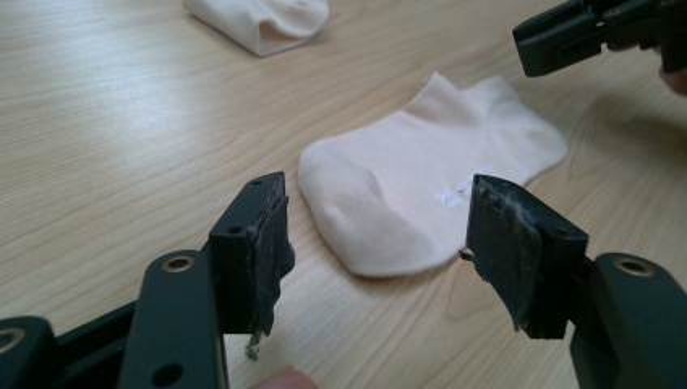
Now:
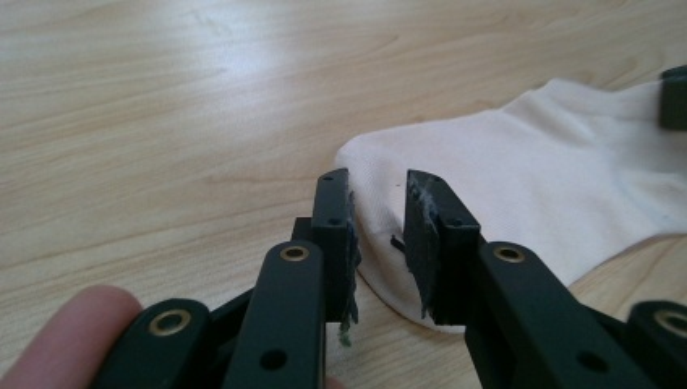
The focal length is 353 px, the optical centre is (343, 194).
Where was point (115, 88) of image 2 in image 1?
[23, 29]
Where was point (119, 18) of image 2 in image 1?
out of view
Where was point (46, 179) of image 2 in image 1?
out of view
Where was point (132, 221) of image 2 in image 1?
[49, 85]
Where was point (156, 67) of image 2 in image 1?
[52, 19]
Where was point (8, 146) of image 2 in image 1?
out of view
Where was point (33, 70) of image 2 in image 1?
out of view
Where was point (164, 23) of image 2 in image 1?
out of view
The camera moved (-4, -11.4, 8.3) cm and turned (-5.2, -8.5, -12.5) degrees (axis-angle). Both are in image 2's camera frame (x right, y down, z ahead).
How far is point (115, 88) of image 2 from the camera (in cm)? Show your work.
In image 1: (23, 29)
Lens distortion: small
Without the rotation = (23, 29) rotated by (5.2, 8.5, 12.5) degrees = (136, -49)
Parallax in y = -49 - 88 = -137 px
Pixels from centre = -49 - 194 = -243 px
Depth = (focal length × move down - pixels from centre × move ahead) / parallax = (353 × (-11.4) - (-243) × 8.3) / (-137) = (-4024.2 - (-2016.9)) / (-137) = -2007.3 / (-137) = 14.7 cm
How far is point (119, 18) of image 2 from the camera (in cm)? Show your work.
In image 1: out of view, so can't triangulate
Depth ≈ 16.9 cm
